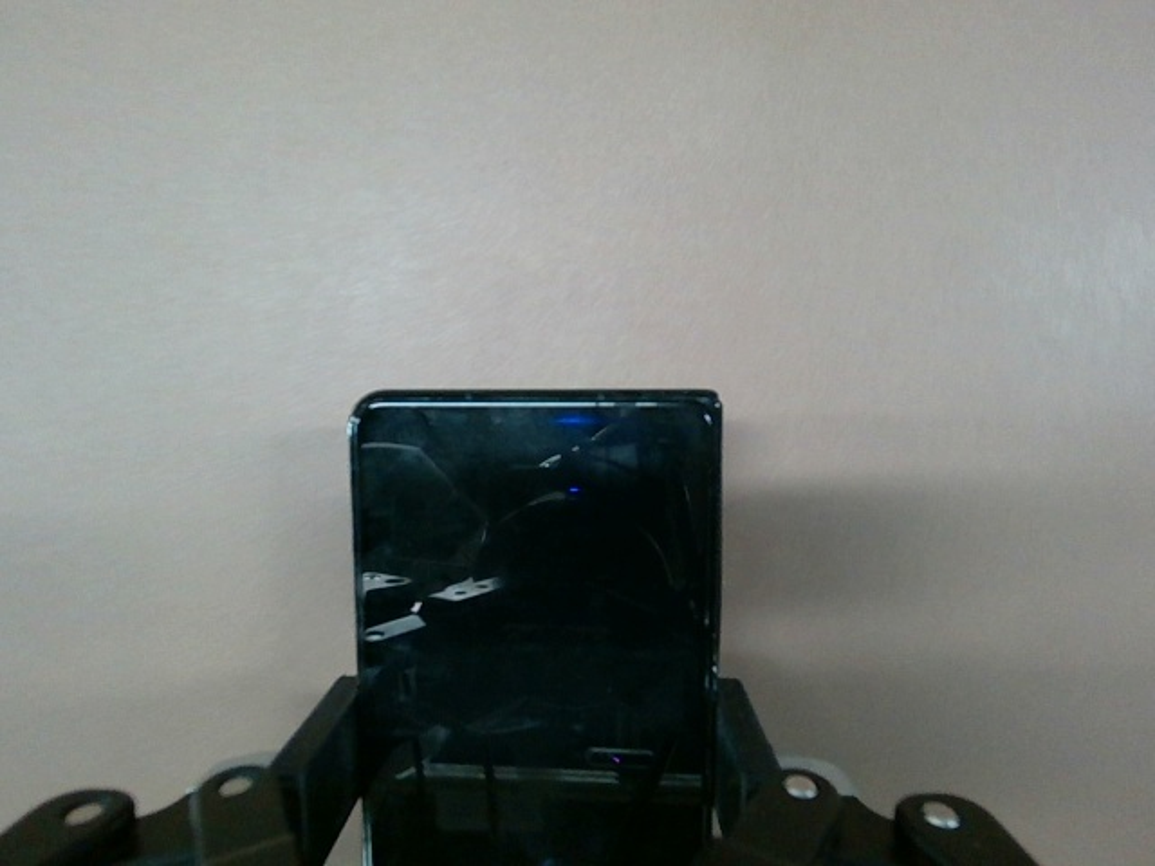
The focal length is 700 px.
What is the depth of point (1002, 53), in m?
0.18
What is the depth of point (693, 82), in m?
0.18
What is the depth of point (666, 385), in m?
0.18
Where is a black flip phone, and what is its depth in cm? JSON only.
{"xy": [535, 527], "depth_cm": 13.1}
